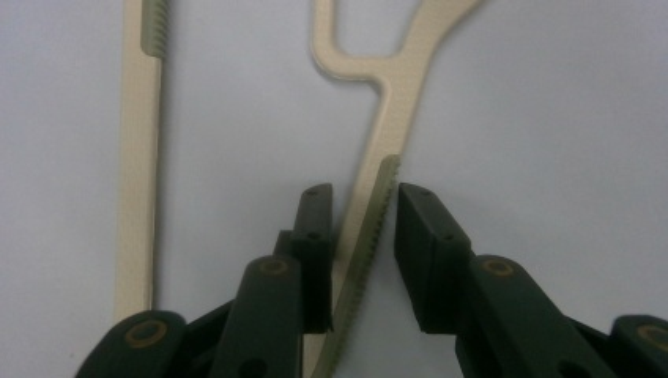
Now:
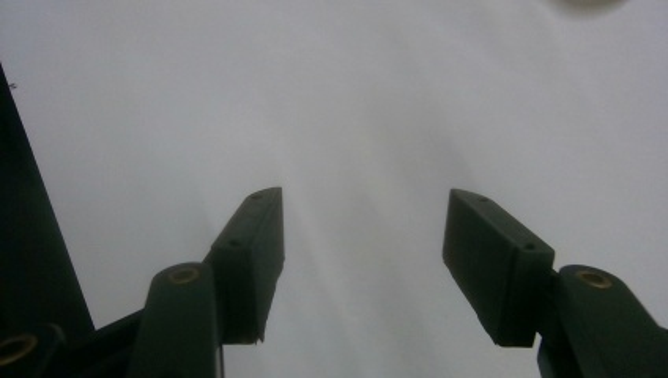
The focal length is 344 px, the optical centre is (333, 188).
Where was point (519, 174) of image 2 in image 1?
[636, 32]
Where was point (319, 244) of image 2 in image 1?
hidden
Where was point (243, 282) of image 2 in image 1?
on the gripper
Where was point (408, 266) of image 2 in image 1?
hidden
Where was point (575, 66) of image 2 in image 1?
out of view
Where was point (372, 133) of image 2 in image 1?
[299, 59]
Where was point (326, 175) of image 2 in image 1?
[238, 171]
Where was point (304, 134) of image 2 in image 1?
[177, 109]
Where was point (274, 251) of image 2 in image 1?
on the gripper
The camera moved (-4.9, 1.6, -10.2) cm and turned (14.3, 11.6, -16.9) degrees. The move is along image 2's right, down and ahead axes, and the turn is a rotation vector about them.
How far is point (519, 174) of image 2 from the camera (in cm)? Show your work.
Match in image 1: (636, 32)
Lens distortion: small
Without the rotation = (636, 32) rotated by (-14.3, -11.6, 16.9) degrees = (535, 207)
Shift in y = 207 - 174 = 33 px
Pixels from centre = 207 - 188 = 19 px
Depth = (focal length · move down - pixels from centre · move ahead) / shift = (344 · 1.6 - 19 · (-10.2)) / 33 = (550.4 - (-193.8)) / 33 = 744.2 / 33 = 22.6 cm
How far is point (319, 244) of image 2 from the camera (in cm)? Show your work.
Match in image 1: hidden, so can't triangulate
Estimated depth ≈ 19.6 cm
